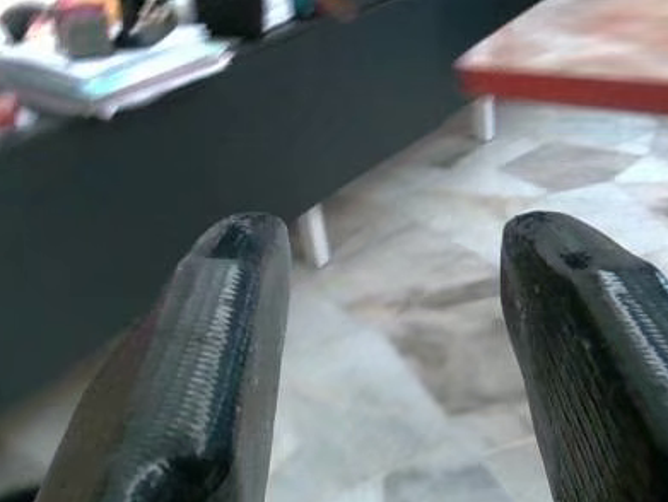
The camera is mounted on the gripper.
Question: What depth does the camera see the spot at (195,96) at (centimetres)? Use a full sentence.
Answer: Judging by eye, the spot at (195,96) is 104.5 centimeters from the camera.

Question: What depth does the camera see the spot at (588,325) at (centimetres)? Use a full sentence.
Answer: Judging by eye, the spot at (588,325) is 6.9 centimeters from the camera.

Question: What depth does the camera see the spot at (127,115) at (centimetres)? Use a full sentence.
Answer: Judging by eye, the spot at (127,115) is 97.4 centimeters from the camera.

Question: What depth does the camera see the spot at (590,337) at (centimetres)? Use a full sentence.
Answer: Judging by eye, the spot at (590,337) is 6.9 centimeters from the camera.

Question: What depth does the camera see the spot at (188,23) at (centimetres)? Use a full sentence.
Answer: Judging by eye, the spot at (188,23) is 119.1 centimeters from the camera.

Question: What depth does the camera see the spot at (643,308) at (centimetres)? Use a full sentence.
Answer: Judging by eye, the spot at (643,308) is 6.8 centimeters from the camera.

